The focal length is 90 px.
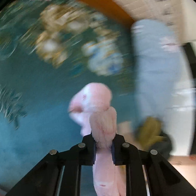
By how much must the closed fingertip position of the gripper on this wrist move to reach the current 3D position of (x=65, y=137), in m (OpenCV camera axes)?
(-0.090, 0.058, 0.086)

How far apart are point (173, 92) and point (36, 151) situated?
78.9cm

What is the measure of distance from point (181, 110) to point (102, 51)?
2.225ft

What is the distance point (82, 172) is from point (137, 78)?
0.551 m

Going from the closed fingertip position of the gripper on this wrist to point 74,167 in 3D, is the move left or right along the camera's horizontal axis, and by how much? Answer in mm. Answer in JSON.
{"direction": "left", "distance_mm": 22}

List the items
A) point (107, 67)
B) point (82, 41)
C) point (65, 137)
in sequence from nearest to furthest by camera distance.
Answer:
point (65, 137)
point (82, 41)
point (107, 67)

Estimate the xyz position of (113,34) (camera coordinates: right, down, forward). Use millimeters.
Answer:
(85, -366, 438)

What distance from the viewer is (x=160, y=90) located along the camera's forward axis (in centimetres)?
49.4

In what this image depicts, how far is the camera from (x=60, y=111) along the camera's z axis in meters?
0.218

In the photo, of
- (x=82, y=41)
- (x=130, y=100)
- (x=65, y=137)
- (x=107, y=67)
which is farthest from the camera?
(x=130, y=100)

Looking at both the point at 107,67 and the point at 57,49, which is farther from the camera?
the point at 107,67

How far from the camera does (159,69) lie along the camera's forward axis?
467 mm

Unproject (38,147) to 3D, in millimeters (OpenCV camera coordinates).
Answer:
(-142, 111, 162)

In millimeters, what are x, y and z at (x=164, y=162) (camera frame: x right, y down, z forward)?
(50, 49, 44)

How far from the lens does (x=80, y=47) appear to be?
28.7 cm

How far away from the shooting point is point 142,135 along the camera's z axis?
40.3cm

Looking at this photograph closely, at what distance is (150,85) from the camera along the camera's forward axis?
19.15 inches

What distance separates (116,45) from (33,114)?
483mm

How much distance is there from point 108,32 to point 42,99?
1.481 ft

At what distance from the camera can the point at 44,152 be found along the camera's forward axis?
16.9 centimetres

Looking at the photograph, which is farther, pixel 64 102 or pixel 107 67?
pixel 107 67

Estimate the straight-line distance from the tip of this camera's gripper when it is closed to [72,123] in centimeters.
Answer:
13.1

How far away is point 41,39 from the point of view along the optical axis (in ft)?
0.637

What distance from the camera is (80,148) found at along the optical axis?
71 mm

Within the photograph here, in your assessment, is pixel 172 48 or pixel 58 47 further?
pixel 172 48

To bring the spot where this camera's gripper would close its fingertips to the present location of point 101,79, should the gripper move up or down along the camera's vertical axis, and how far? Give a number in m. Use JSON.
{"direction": "up", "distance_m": 0.108}

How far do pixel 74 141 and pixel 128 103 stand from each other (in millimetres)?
307
